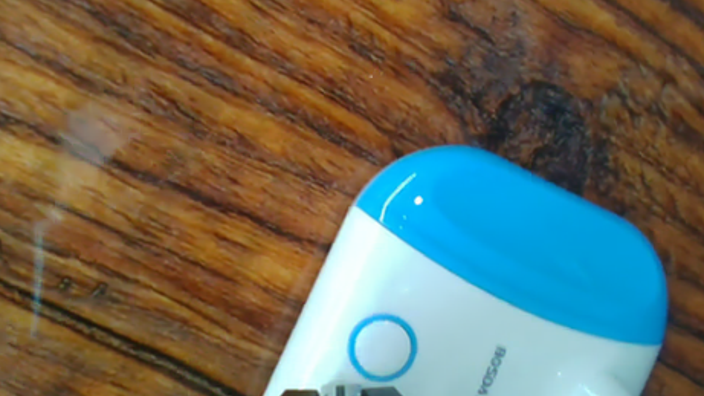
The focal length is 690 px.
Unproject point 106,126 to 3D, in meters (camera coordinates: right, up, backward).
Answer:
(-0.090, 0.026, -0.254)

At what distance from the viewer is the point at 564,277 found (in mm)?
279

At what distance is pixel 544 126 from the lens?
0.301 m

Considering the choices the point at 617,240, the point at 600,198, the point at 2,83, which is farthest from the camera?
the point at 600,198

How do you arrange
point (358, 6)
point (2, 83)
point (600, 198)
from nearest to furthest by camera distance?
point (2, 83) → point (358, 6) → point (600, 198)

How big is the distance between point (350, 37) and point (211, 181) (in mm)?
78

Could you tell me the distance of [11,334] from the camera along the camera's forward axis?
0.837ft

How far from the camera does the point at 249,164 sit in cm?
26.9

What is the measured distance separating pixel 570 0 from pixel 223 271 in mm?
184

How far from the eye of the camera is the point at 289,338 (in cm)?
28.1

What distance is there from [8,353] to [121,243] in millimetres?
57

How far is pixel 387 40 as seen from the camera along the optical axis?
0.275m

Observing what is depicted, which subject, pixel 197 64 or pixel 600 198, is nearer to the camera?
pixel 197 64

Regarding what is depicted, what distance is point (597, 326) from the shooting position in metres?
0.284

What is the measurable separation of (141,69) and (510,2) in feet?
0.495

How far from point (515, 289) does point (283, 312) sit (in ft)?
0.306

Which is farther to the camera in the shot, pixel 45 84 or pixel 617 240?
pixel 617 240

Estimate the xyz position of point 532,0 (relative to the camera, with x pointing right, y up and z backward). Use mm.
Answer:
(75, 82, -290)

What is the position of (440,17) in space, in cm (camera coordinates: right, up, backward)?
(3.6, 7.3, -28.0)

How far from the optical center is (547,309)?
0.275 meters

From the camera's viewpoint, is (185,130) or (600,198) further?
(600,198)

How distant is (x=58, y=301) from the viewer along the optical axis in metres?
0.258

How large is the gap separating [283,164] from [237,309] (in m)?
0.061
